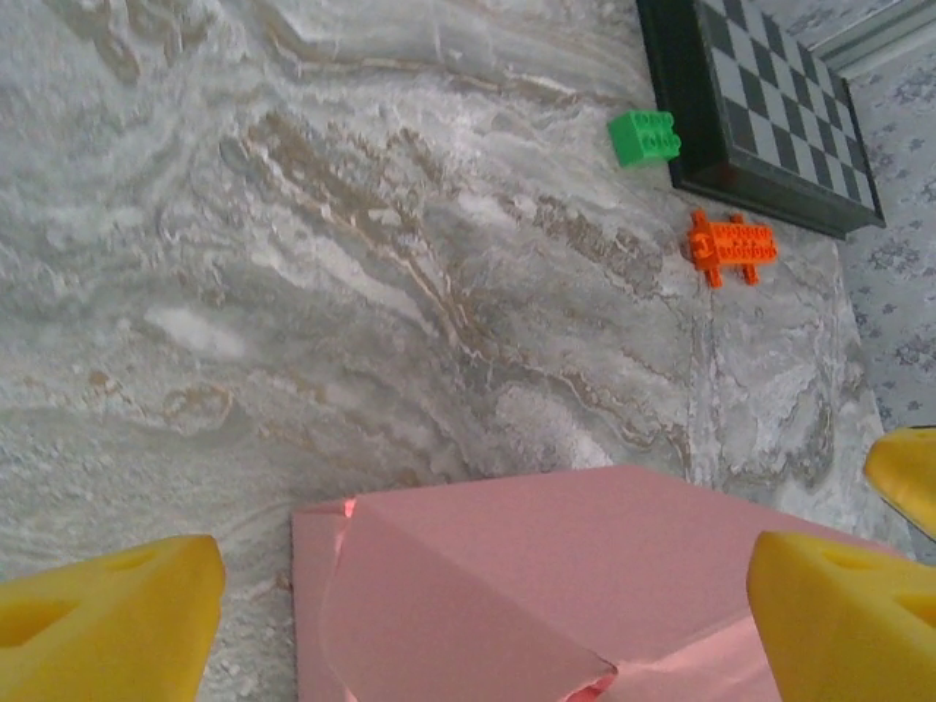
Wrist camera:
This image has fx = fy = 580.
If the picture were flipped upside down, would the small green block seen at (641, 135) be above the orange plastic toy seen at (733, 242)?
no
If the image were mistakenly rotated a full 360 degrees, which side of centre would the orange plastic toy land on, right or left?
right
Which side should I shove the small green block seen at (641, 135) from, left or right, so it slides out of the frame across the more distant side edge?
right
If pixel rows were numbered from the bottom of the photo upward, which of the orange plastic toy or the small green block seen at (641, 135) would sit on a higher-numbered row?
the small green block
Looking through the wrist camera, on which side of the gripper would you find the small green block seen at (641, 135): right or left?
right
